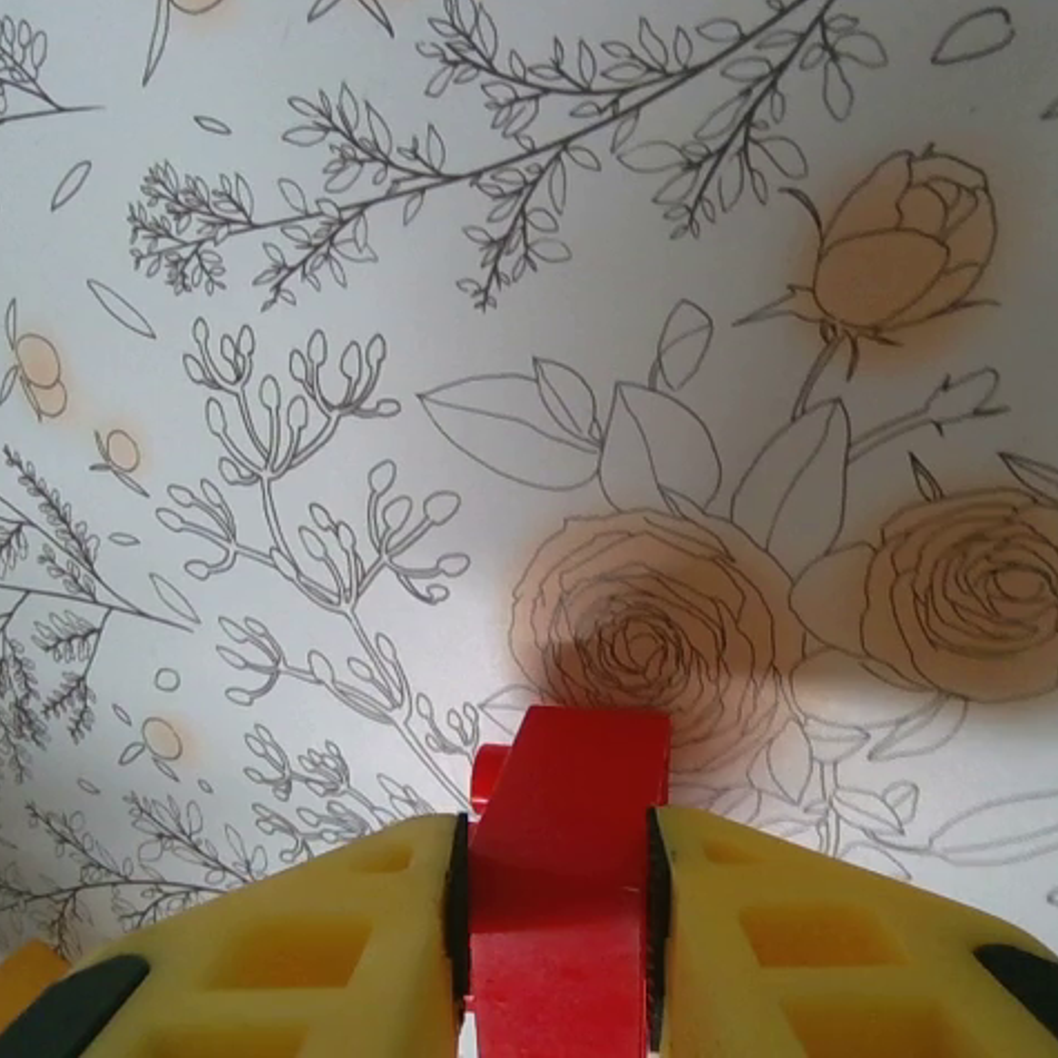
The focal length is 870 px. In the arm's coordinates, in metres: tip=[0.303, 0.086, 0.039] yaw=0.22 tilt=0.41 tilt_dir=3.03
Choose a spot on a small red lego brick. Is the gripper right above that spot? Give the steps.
Small red lego brick: pixel (573, 791)
Going straight down, the gripper lands at: (556, 854)
Error right in the picture ≈ -0.002 m
Error up in the picture ≈ 0.002 m
Picture right, in the arm's axes = (cos(yaw), sin(yaw)) = (cos(0.22), sin(0.22)) = (0.976, 0.218)
Picture up, in the arm's axes = (-sin(yaw), cos(yaw)) = (-0.218, 0.976)
Move = error right · picture right + error up · picture up = -0.002 · (0.976, 0.218) + 0.002 · (-0.218, 0.976) = (-0.002, 0.002) m
New position = tip + move = (0.303, 0.086) + (-0.002, 0.002) = (0.301, 0.088) m
Distance to move = √((-0.002)² + 0.002²) = 0.003 m
Lined up (within 0.02 m)? 0.003 < 0.02, so yes
